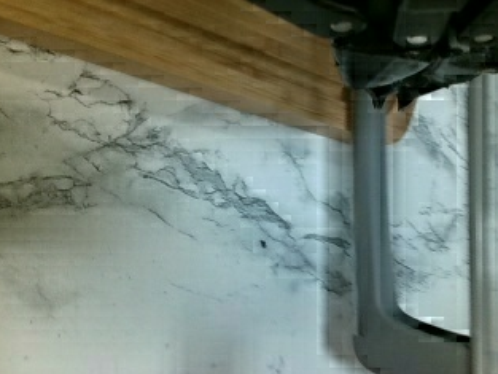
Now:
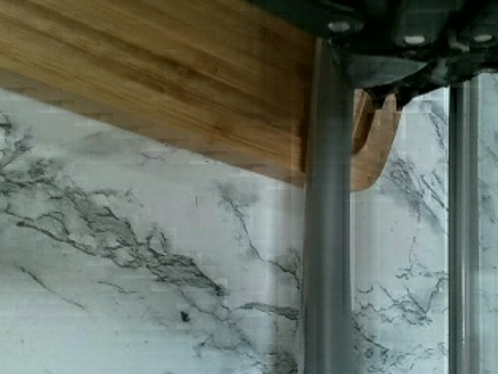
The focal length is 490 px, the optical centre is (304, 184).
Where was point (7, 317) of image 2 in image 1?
[142, 244]
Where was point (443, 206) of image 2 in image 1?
[457, 154]
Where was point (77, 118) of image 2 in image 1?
[176, 94]
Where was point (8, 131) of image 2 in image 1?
[130, 106]
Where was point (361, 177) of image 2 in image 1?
[393, 132]
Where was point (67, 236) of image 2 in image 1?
[178, 184]
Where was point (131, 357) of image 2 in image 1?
[227, 273]
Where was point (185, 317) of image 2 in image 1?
[263, 244]
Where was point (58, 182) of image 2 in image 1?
[168, 144]
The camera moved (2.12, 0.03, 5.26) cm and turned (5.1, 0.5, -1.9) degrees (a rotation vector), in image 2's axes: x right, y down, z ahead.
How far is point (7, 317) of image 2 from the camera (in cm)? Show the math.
In image 1: (142, 244)
Lens distortion: small
Without the rotation = (142, 244) rotated by (-5.1, -0.5, 1.9) degrees = (132, 284)
Disparity in x = 132 - 7 = 125 px
Pixels from centre = 132 - 304 = -172 px
Depth = (focal length * move right - pixels from centre * move ahead) / disparity = (490 * 2.12 - (-172) * 5.26) / 125 = (1038.8 - (-904.72)) / 125 = 1943.52 / 125 = 15.5 cm
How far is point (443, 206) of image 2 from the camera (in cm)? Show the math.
In image 1: (457, 154)
Lens distortion: small
Without the rotation = (457, 154) rotated by (-5.1, -0.5, 1.9) degrees = (452, 203)
Disparity in x = 452 - 443 = 9 px, too small to triangulate
Estimated depth ~ 27.2 cm
